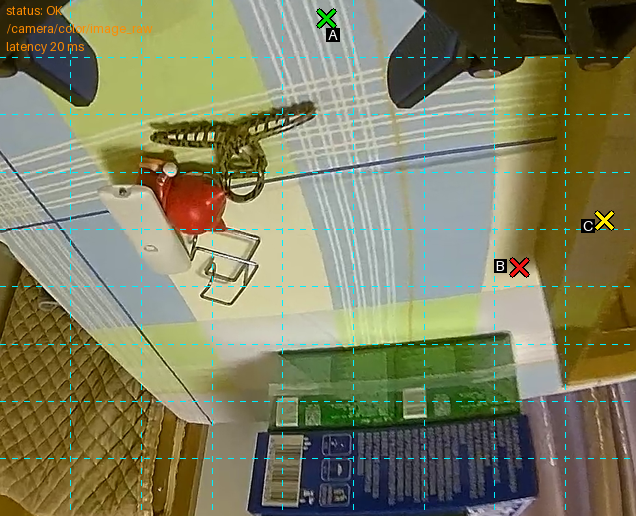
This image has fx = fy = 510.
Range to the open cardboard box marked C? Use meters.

0.263

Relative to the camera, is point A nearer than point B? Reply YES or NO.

YES

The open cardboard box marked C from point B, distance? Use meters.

0.192

